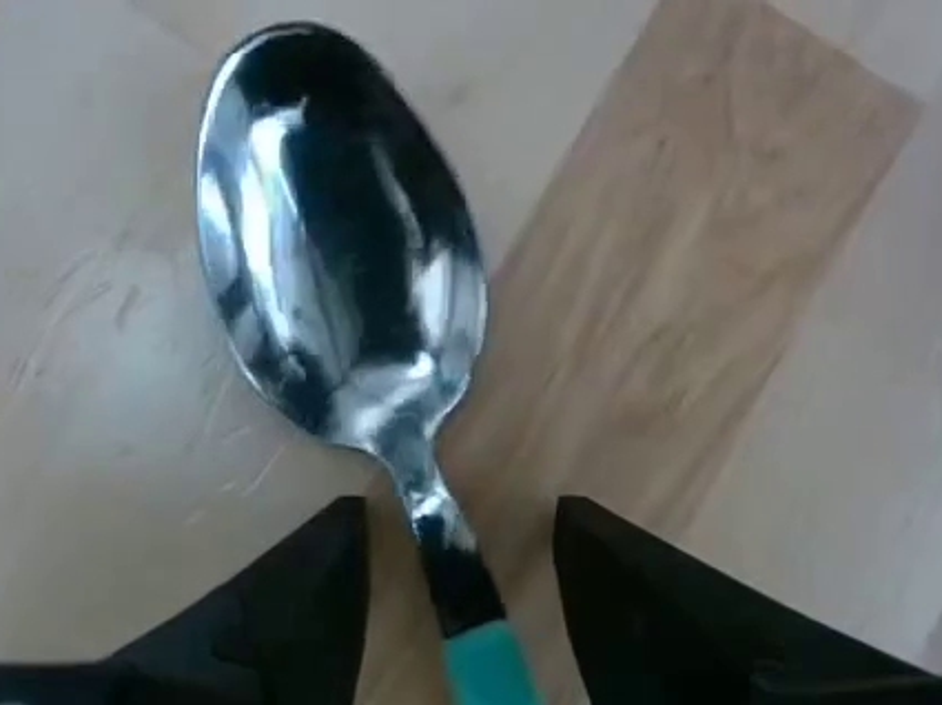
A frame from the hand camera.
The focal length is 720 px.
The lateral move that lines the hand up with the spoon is two centimetres to the left.
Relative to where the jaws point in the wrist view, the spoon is four centimetres up.
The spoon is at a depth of nine centimetres.
